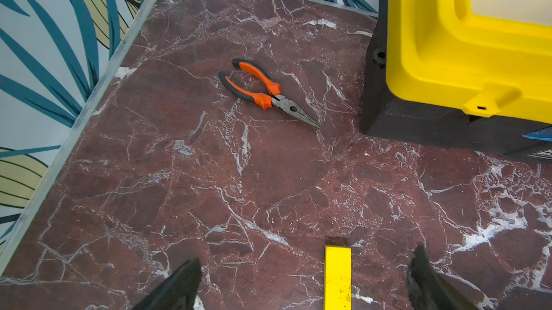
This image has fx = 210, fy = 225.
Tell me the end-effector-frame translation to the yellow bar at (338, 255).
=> Right by 4.1 cm, down by 13.1 cm, forward by 10.7 cm.
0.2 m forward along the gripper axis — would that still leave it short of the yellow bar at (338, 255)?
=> No.
